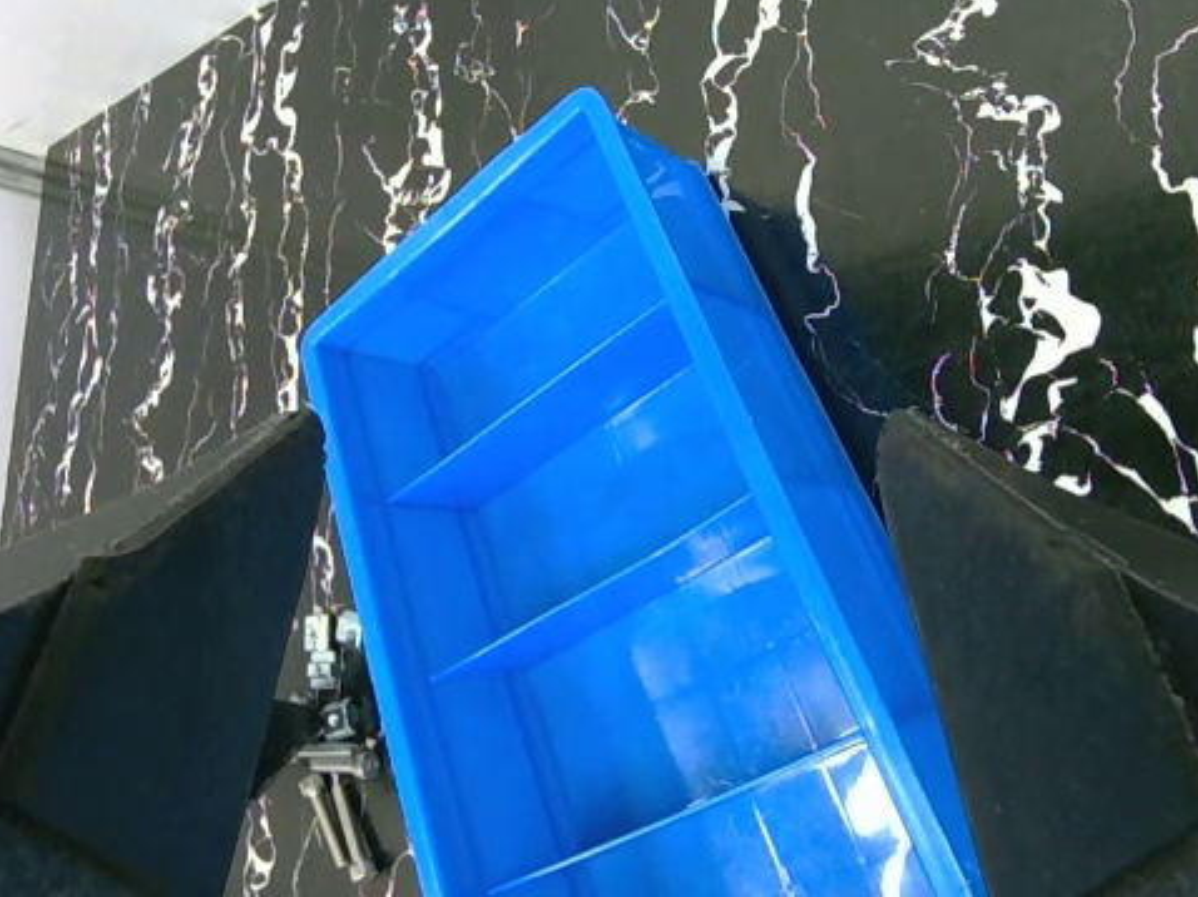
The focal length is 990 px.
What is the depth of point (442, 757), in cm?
38.5
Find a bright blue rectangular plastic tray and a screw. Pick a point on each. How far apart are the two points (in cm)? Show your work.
Bright blue rectangular plastic tray: pixel (645, 660), depth ≈ 41.3 cm
Screw: pixel (312, 785), depth ≈ 52.1 cm
Offset across the image ≈ 20.4 cm
Depth offset = 52.1 − 41.3 = 10.8 cm
Total distance = √(offset across the image² + depth offset²) = √(20.4² + 10.8²) = 23.1 cm
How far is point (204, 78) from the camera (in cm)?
76.0
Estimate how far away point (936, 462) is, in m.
0.121
